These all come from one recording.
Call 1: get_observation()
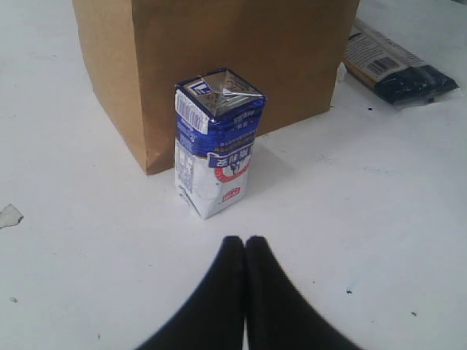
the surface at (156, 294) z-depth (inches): 10.1
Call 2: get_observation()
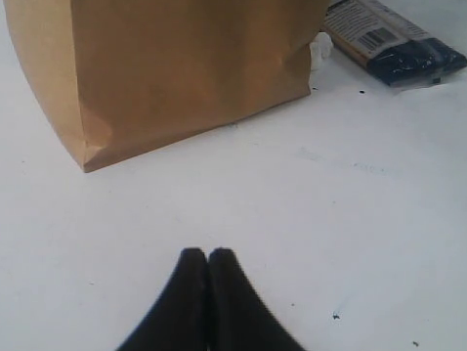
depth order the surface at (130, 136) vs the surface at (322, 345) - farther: surface at (130, 136)
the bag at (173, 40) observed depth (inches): 10.9
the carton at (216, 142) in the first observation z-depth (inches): 9.6
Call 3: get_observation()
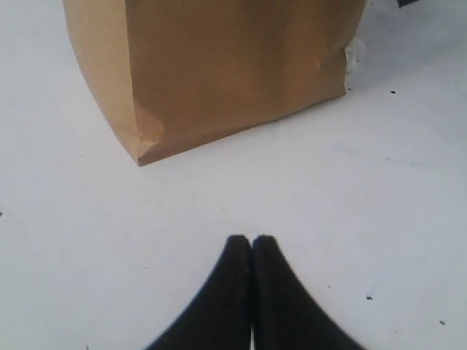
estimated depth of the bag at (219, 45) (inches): 10.9
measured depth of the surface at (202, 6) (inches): 9.9
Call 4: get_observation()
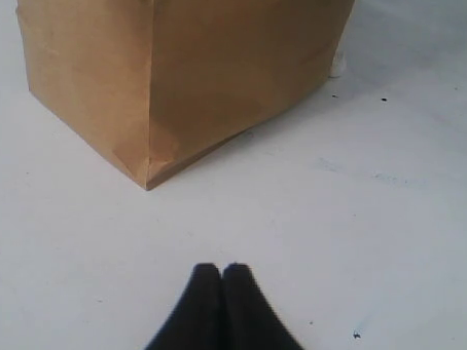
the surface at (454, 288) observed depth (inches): 11.9
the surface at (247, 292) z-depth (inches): 4.0
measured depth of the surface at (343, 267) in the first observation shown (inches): 11.0
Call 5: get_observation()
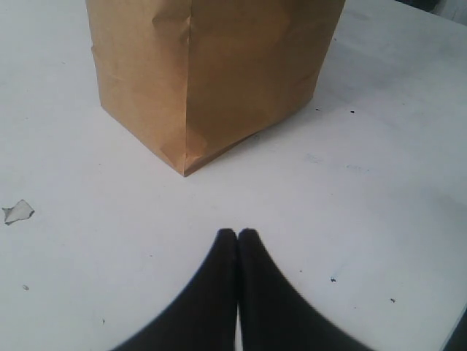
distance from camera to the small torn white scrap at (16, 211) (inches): 10.5
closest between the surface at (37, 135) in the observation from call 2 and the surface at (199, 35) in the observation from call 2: surface at (199, 35) in the observation from call 2
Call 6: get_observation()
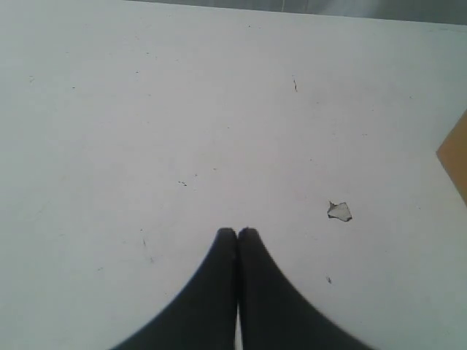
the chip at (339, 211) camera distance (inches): 11.5
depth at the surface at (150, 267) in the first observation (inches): 10.7
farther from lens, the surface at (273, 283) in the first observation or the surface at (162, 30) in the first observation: surface at (162, 30) in the first observation
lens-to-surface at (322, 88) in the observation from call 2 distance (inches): 17.3
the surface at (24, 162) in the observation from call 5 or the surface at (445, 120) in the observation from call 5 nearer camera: surface at (24, 162) in the observation from call 5
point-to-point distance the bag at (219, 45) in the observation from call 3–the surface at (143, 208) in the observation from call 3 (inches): 4.8
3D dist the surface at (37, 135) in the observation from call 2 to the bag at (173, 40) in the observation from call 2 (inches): 5.6
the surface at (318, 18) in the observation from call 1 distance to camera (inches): 11.5
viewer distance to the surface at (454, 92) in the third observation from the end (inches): 18.4
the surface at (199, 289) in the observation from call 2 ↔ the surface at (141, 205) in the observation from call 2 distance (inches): 8.8
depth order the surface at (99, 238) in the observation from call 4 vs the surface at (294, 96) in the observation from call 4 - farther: surface at (294, 96) in the observation from call 4
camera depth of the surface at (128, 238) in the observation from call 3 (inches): 11.4
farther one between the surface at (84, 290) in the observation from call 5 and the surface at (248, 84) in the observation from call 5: surface at (248, 84) in the observation from call 5
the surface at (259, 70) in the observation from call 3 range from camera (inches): 12.3
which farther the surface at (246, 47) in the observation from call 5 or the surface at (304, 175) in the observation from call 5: surface at (304, 175) in the observation from call 5
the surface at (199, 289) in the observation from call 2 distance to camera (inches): 3.7
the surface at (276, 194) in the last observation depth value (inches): 11.8
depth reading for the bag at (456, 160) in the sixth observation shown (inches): 12.8
